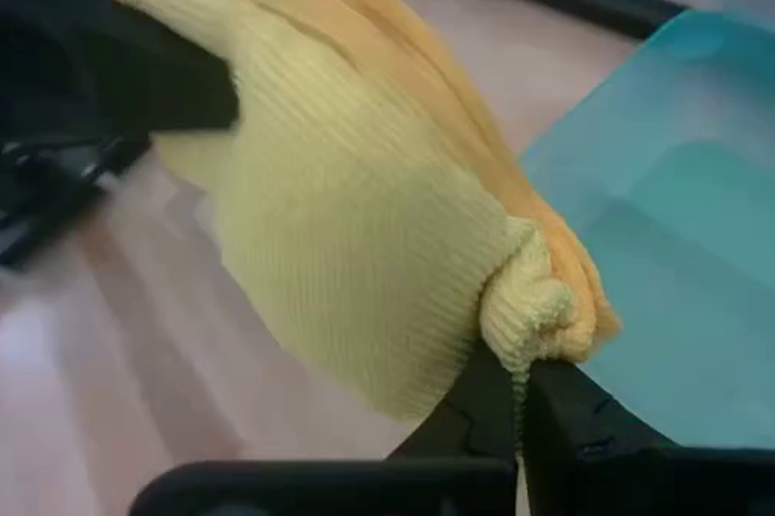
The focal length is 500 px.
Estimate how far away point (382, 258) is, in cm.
10.9
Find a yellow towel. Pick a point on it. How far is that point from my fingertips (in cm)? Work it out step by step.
Where the fingertips would meet: pixel (503, 357), depth ≈ 10.9 cm
Yellow towel: pixel (398, 246), depth ≈ 10.7 cm
Forward = object depth − fingertip depth = 10.7 − 10.9 = -0.2 cm
Right of the fingertips ≈ -2.3 cm
Down from the fingertips ≈ -2.4 cm
Distance = √(forward² + right² + down²) = √((-0.2)² + (-2.3)² + (-2.4)²) = 3.3 cm
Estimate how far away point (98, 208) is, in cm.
39.3
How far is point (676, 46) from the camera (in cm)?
21.4
